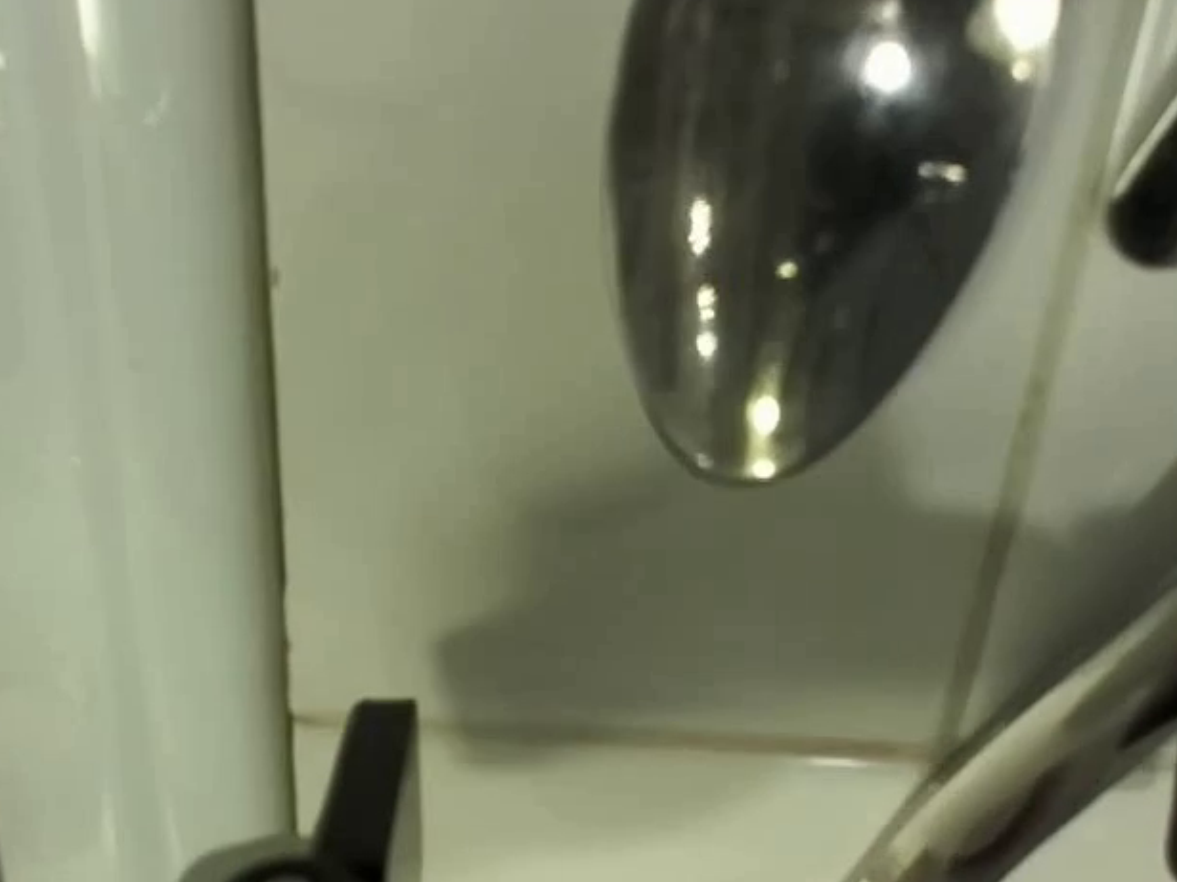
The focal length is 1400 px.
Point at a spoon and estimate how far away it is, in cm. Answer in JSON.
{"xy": [837, 165], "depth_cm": 10.9}
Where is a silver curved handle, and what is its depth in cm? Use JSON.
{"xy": [1028, 777], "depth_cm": 15.8}
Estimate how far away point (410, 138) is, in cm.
13.4
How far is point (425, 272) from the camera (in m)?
0.141
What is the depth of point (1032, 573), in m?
0.157
